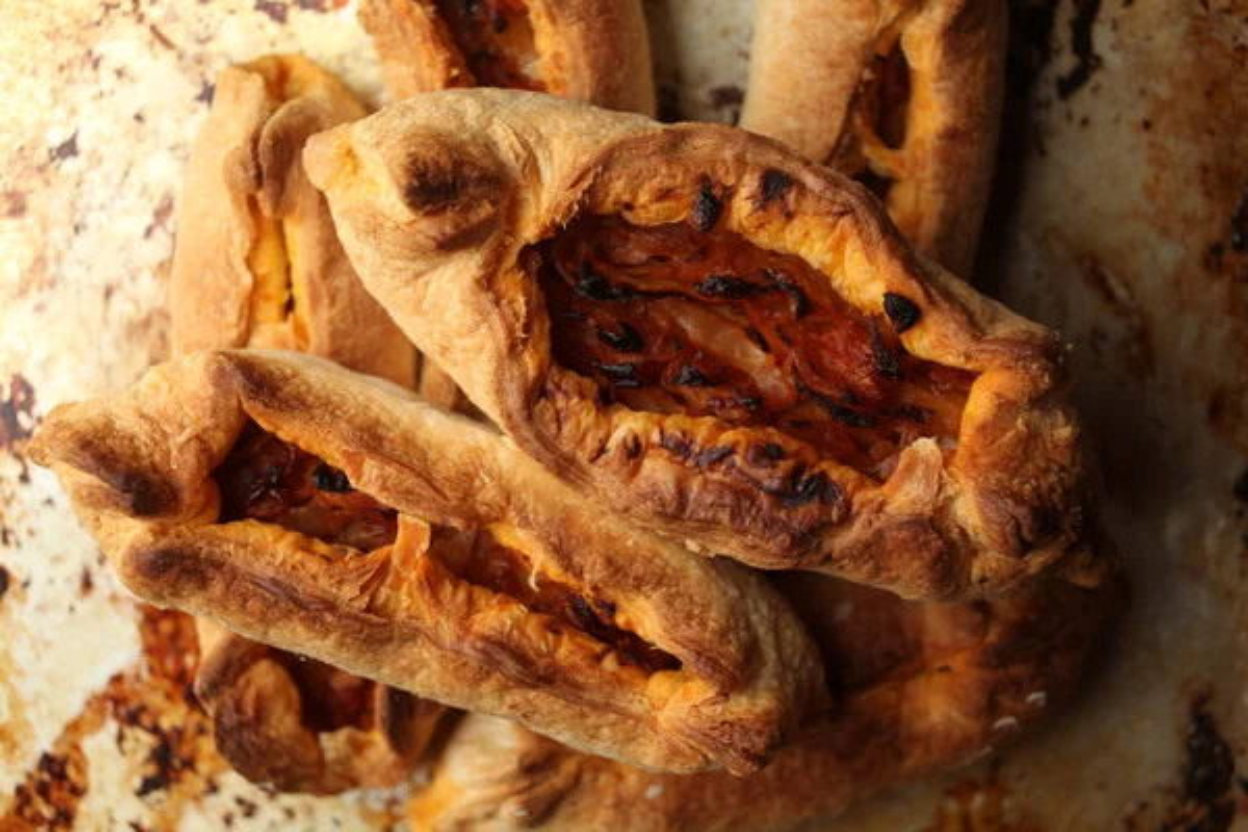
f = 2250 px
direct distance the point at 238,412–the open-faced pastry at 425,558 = 4 centimetres
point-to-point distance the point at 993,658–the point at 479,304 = 13 centimetres
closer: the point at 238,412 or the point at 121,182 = the point at 238,412
